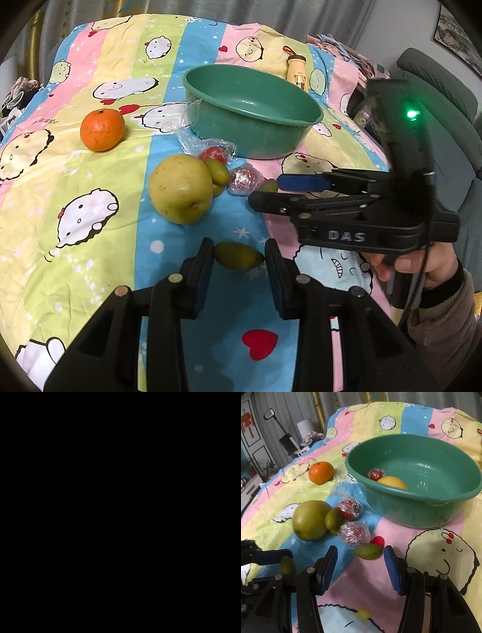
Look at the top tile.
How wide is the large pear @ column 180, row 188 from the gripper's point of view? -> about 52 mm
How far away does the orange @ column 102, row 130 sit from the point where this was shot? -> about 160 mm
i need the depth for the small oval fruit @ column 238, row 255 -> about 110 mm
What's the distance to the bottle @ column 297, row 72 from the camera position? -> about 462 mm
